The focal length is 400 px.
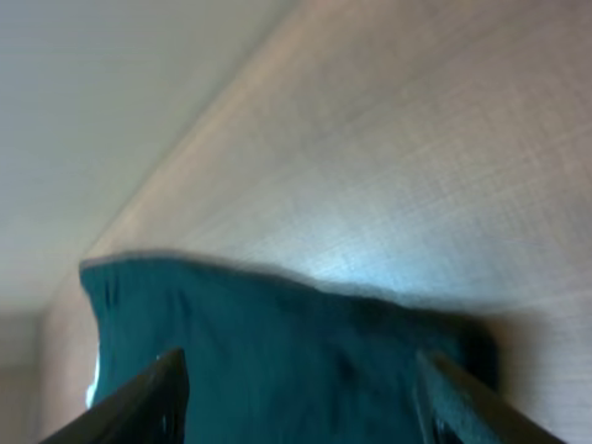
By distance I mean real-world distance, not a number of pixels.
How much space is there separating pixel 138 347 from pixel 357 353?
0.30 metres

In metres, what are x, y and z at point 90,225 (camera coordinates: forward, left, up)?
(0.539, 0.272, -0.004)

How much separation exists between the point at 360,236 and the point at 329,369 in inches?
2.93

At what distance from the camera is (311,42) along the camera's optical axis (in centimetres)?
24.8

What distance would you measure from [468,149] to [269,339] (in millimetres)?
167

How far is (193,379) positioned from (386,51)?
28.3 cm

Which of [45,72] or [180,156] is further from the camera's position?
[180,156]

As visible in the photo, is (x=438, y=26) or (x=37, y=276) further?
(x=37, y=276)

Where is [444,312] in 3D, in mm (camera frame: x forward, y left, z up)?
(168, -63, -39)

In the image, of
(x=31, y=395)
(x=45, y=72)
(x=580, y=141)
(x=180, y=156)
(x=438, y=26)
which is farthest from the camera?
(x=31, y=395)

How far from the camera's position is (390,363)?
0.19m

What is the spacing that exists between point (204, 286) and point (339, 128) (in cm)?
17.9

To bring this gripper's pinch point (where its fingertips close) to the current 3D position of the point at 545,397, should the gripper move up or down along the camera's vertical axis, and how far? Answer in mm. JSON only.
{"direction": "down", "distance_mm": 27}

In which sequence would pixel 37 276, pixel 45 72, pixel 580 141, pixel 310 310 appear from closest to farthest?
pixel 580 141 → pixel 310 310 → pixel 45 72 → pixel 37 276

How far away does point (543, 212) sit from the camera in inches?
5.55

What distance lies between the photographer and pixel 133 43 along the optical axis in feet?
0.88

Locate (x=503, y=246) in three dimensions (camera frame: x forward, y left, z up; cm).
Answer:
(15.1, -8.0, -0.9)

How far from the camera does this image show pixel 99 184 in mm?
439

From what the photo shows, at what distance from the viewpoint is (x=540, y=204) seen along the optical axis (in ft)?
0.47

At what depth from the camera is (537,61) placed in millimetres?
146

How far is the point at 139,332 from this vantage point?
16.83 inches

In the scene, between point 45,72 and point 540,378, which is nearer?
point 540,378

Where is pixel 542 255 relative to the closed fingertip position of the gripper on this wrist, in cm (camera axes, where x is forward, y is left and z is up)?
(4.5, -8.5, 2.2)

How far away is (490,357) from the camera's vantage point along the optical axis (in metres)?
0.15

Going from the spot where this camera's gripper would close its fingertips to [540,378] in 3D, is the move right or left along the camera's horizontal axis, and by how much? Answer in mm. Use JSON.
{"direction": "right", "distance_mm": 83}

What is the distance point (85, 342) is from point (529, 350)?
61.5cm

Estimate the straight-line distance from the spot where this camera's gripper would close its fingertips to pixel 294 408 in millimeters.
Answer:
160
